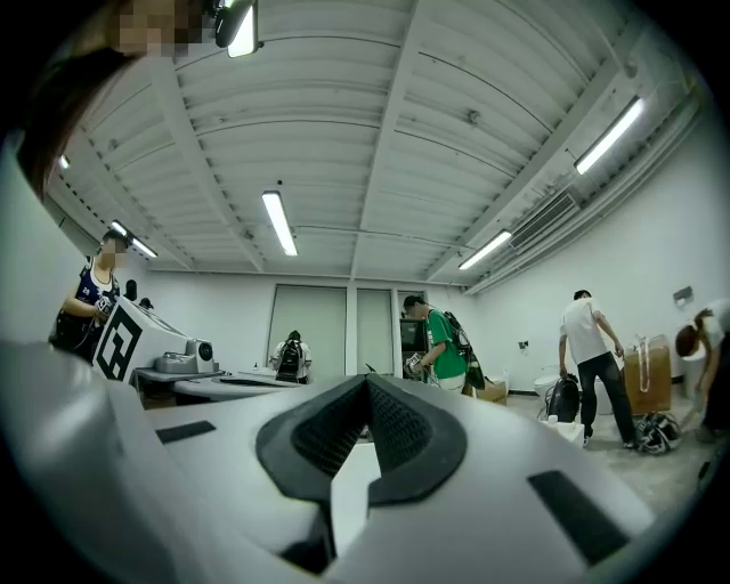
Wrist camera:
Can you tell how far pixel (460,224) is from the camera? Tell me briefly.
Around 2.47 metres.
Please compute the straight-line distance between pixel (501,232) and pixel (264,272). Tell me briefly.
About 4.43 metres, straight-line.
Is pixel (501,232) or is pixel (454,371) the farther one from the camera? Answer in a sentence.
Pixel (501,232), it's more distant.
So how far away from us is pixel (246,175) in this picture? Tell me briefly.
Estimated at 1.56 metres.
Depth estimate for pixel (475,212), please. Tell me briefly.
2.22 metres, roughly.
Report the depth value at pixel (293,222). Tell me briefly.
Maybe 2.41 metres.
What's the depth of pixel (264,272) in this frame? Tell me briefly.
Looks like 3.36 metres.
